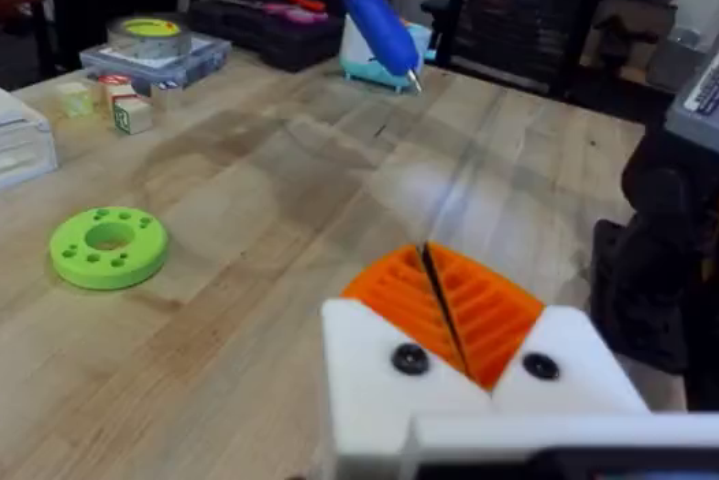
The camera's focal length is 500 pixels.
the lime-green round disc @ (107,248) est. width: 8.7cm
camera range to the lime-green round disc @ (107,248): 41.6cm
